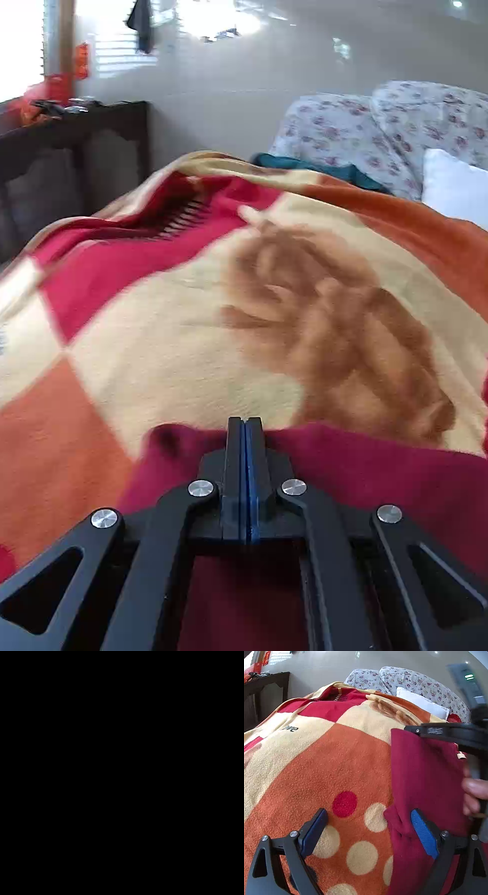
The 3D distance between the patterned blanket at pixel <310, 767> and the dark red garment at pixel <424, 782> comes to 147 mm.
The patterned blanket at pixel <310, 767> sits 135 mm from the camera.
The distance from the camera to the spot at pixel <376, 832> is 113 mm.
Of the spot at pixel <324, 770> and the spot at pixel <335, 747>, the more remote from the camera is the spot at pixel <335, 747>.
